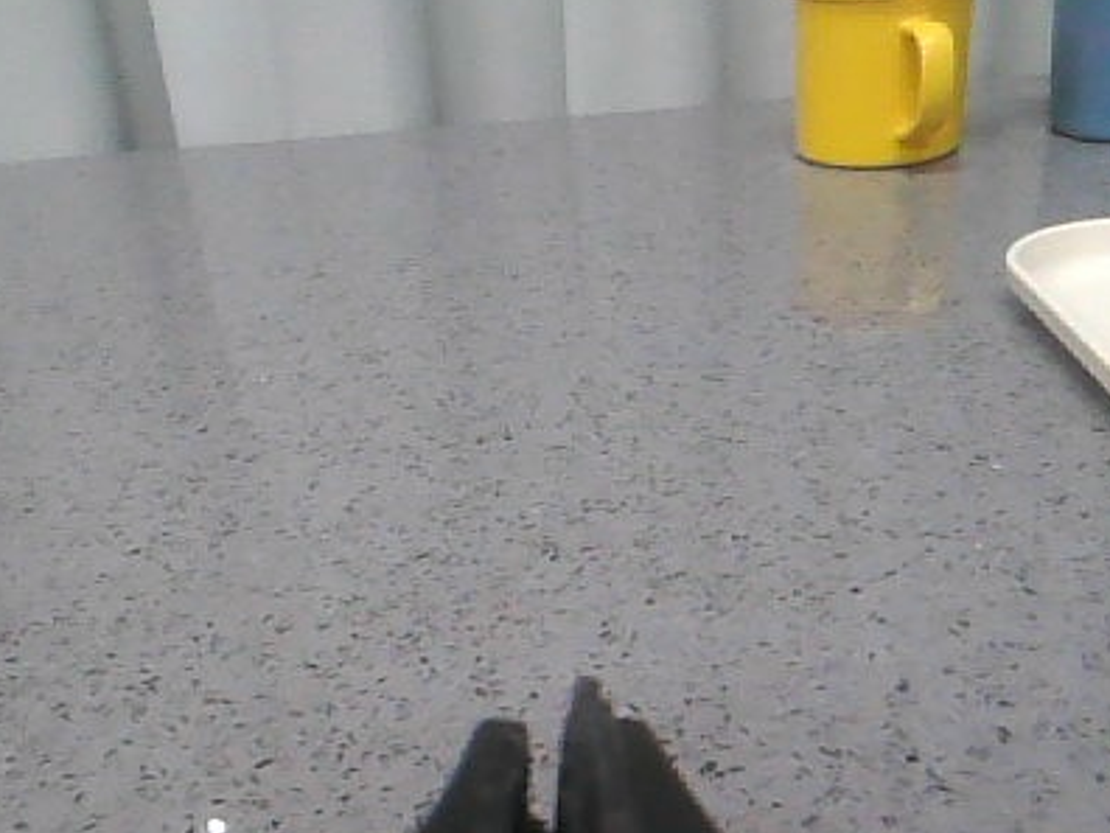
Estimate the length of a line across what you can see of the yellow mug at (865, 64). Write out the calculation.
Physical size ≈ 6.7 cm
Edges: (796, 69), (964, 59)
Size in pixels = √((964 − 796)² + (69 − 59)²) = 168 px
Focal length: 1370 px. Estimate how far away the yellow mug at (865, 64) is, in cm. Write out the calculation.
Depth = focal length × physical size ÷ size in pixels = 1370 × 6.7 ÷ 168 = 54.6 cm
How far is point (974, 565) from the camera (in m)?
0.277
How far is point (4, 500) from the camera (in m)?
0.344
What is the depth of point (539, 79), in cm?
69.3
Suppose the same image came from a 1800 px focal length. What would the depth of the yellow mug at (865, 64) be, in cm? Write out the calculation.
Depth = focal length × physical size ÷ size in pixels = 1800 × 6.7 ÷ 168 = 71.8 cm
